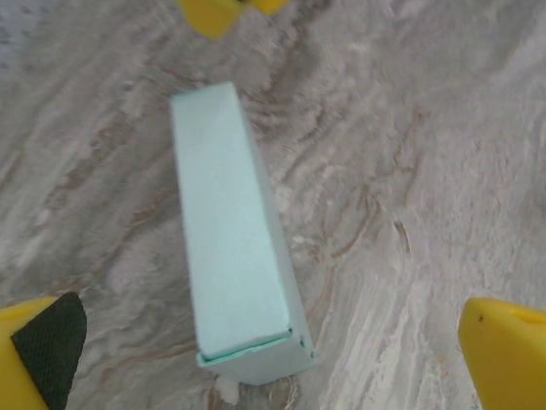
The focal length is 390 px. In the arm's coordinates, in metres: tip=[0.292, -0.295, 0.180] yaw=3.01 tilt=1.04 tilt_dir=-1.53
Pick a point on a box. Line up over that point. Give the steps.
Box: at (233, 244)
Spot straight below the gripper: (344, 379)
Gap right in the picture ≈ -0.035 m
Gap up in the picture ≈ 0.049 m
Picture right, in the arm's axes = (cos(yaw), sin(yaw)) = (cos(3.01), sin(3.01)) = (-0.991, 0.131)
Picture up, in the arm's axes = (-sin(yaw), cos(yaw)) = (-0.131, -0.991)
Move = gap right · picture right + gap up · picture up = -0.035 · (-0.991, 0.131) + 0.049 · (-0.131, -0.991) = (0.028, -0.053) m
New position = tip + move = (0.292, -0.295) + (0.028, -0.053) = (0.320, -0.348) m
Distance to move = √(0.028² + (-0.053)²) = 0.060 m
Already lined up (within 0.02 m)? 0.060 ≥ 0.02, so no
